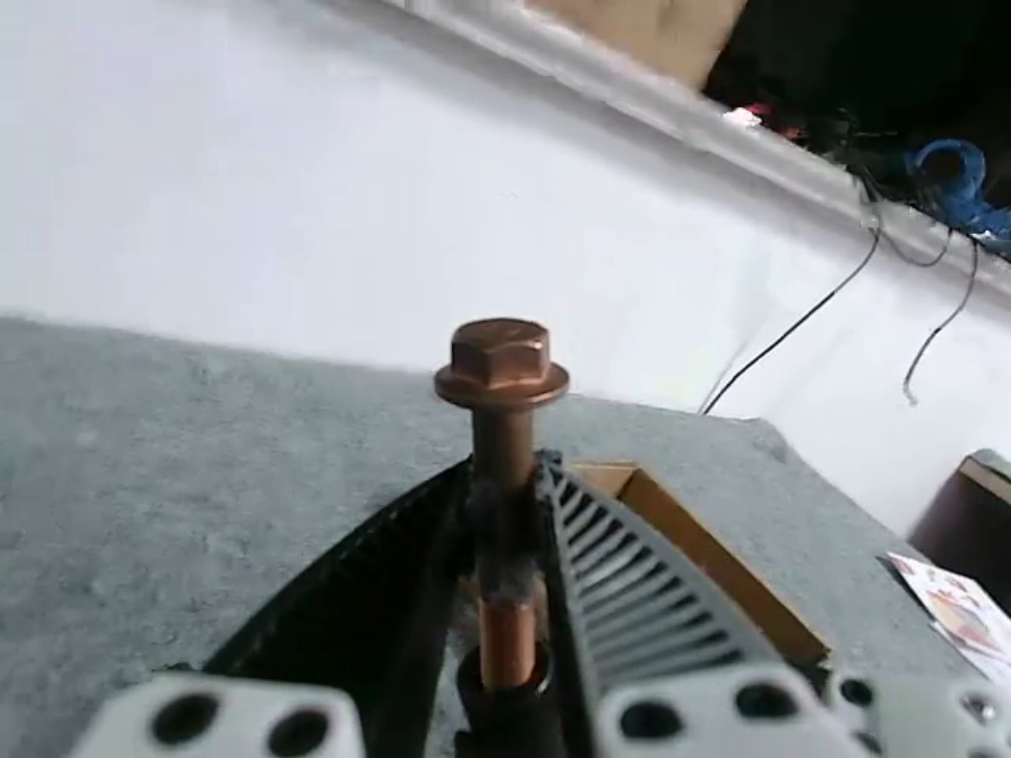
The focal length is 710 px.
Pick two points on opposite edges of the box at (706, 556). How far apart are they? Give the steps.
Physical size ~ 15.8 cm
Opposite edges: (599, 462), (822, 658)
Apparent size = sqrt((822 - 599)**2 + (658 - 462)**2) = 297 px
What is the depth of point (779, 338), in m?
0.759
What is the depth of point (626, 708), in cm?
7.4
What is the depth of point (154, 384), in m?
0.402
